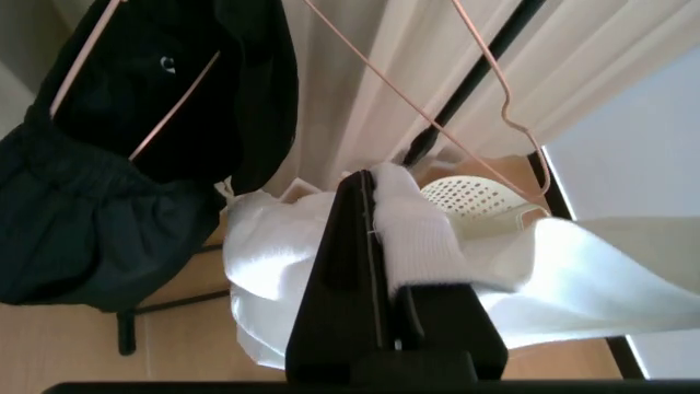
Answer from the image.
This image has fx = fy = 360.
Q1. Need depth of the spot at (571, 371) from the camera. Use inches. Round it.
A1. 54 inches, roughly.

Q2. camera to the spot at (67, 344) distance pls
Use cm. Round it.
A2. The spot at (67, 344) sits about 111 centimetres away.

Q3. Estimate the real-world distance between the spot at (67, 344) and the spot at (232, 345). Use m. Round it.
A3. About 0.50 metres, straight-line.

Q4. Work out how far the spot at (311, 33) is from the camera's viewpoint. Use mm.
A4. Approximately 726 millimetres.

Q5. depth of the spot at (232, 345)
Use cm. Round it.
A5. About 119 centimetres from the camera.

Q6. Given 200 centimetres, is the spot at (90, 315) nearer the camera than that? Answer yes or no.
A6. Yes.

